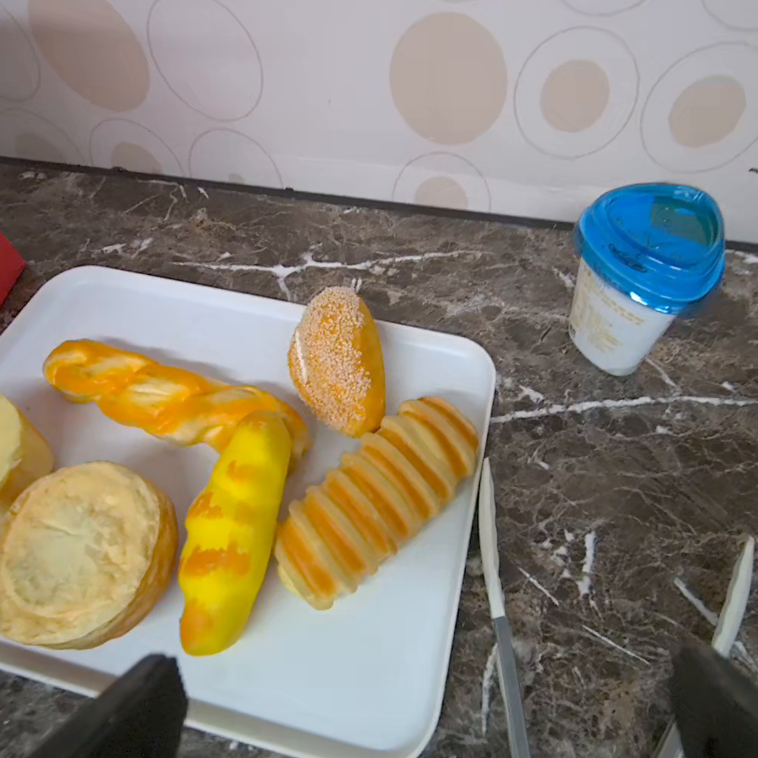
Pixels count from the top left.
Q: need width of the blue-lidded cup
Give it in m. Digits only.
A: 0.088
Q: How long would the yellow scored loaf at (391, 483) be if I held it up to a ruler in m? Digits only.
A: 0.143
Q: the yellow scored loaf at (391, 483) how wide
Give it in m. Digits only.
A: 0.060
